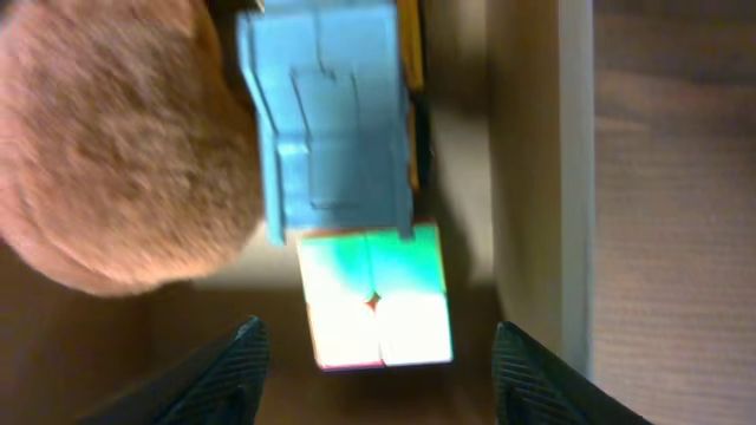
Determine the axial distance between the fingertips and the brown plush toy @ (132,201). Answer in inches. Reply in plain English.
Only counting the approach direction, the brown plush toy @ (132,201) is forward of the fingertip plane by 1.0 in.
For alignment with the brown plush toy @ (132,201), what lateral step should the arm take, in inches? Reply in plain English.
I need to move sideways to line up with the brown plush toy @ (132,201), and the move is 2.7 in to the left.
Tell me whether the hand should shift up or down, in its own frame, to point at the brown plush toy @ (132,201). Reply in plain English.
In the tool frame, the vertical direction toward the brown plush toy @ (132,201) is up.
